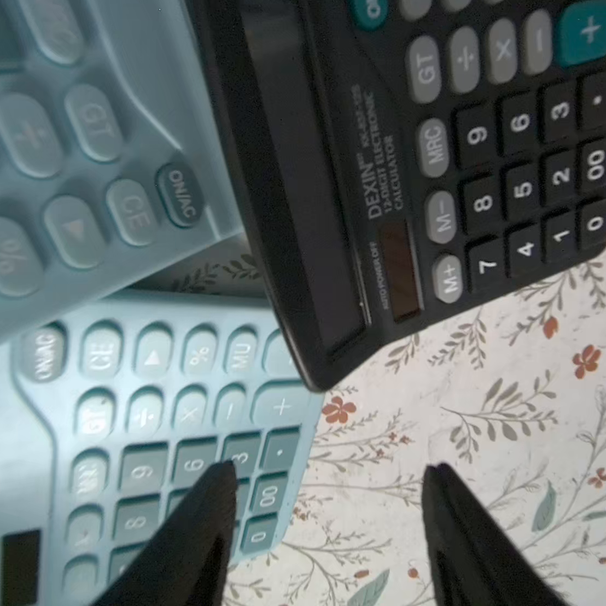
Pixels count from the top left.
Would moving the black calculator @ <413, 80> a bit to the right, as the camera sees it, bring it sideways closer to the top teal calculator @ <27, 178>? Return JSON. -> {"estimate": "no"}
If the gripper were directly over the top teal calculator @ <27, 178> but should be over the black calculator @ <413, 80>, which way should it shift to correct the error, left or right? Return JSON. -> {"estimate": "right"}
